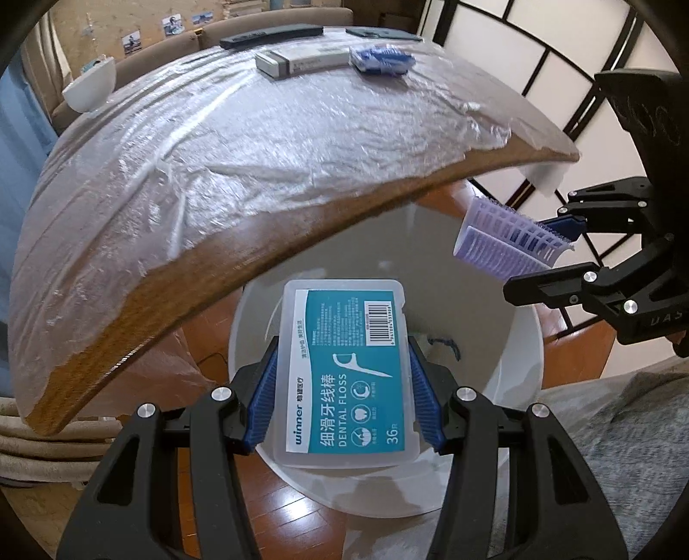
In reality, the teal label is 40 millimetres wide.
Looking at the teal label and the white round plastic trash bin, the one further back is the white round plastic trash bin.
